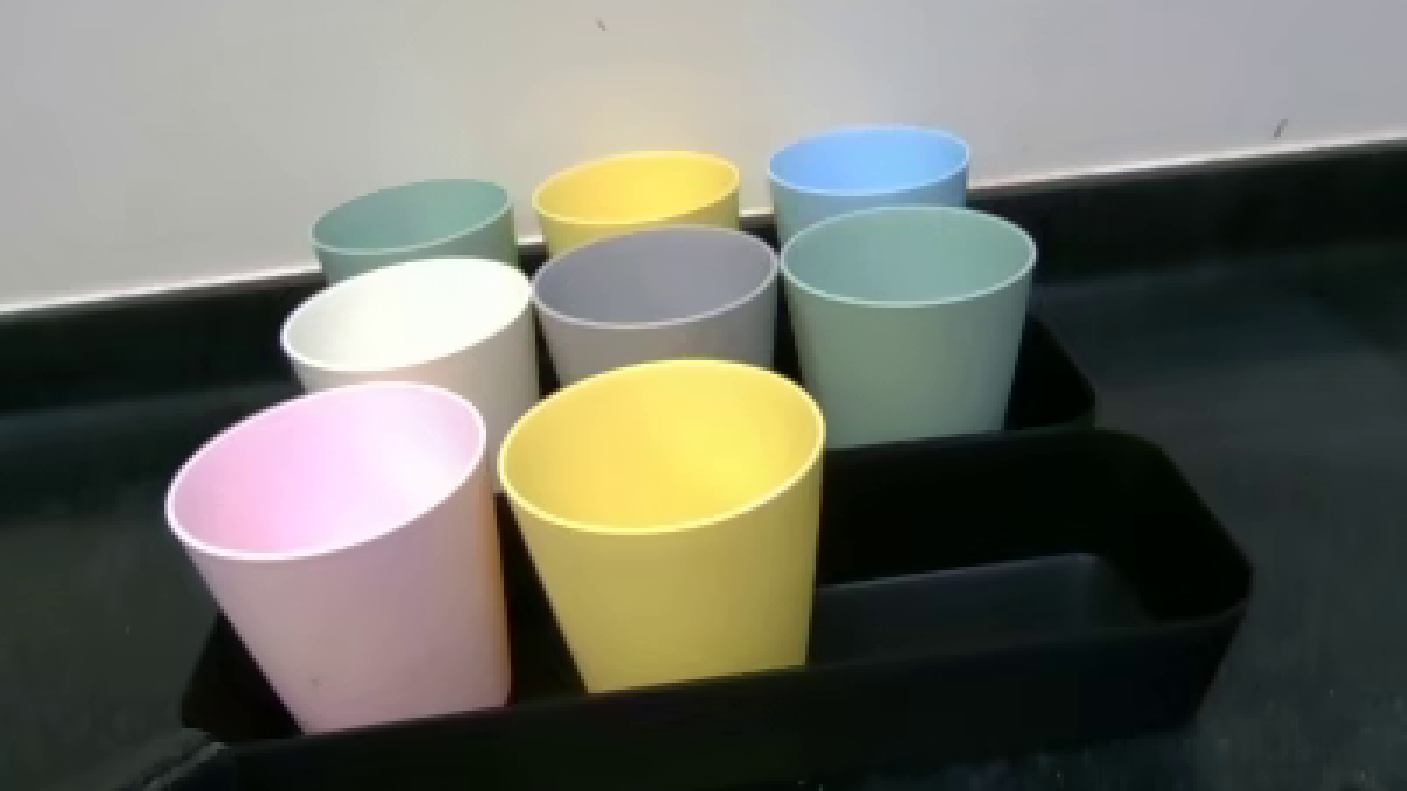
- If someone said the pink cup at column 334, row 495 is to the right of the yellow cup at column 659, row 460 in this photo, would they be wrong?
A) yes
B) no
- A)
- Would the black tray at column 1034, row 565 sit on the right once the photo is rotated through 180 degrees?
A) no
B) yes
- A)
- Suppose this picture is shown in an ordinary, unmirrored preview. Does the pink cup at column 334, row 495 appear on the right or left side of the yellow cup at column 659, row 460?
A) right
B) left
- B)
